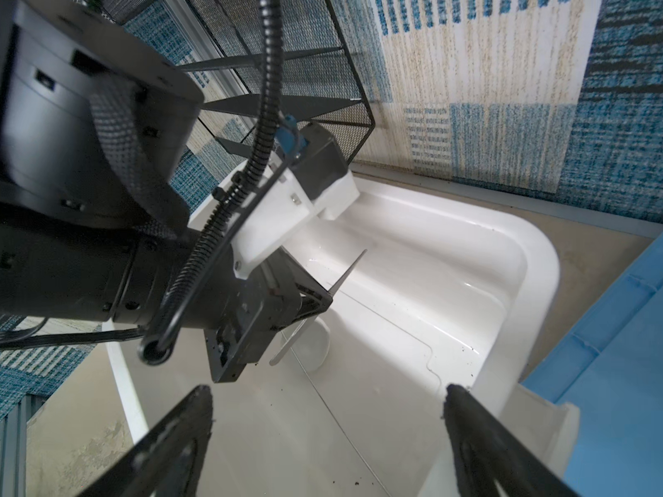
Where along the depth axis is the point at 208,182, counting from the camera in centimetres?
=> about 69.4 cm
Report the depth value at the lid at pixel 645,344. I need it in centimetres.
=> about 23.2 cm
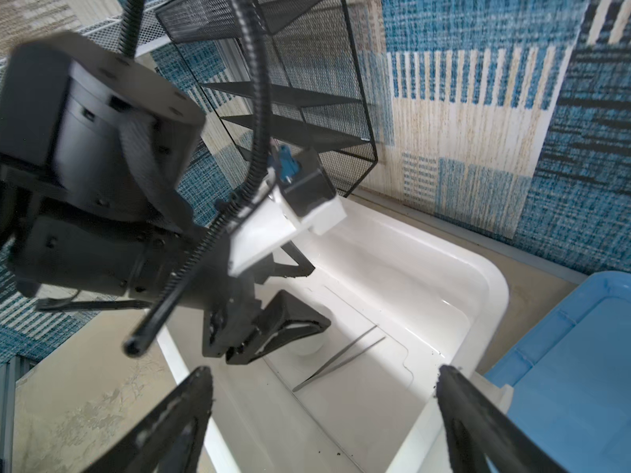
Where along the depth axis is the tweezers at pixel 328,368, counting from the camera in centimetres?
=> about 36.6 cm
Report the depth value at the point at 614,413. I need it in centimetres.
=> about 25.0 cm
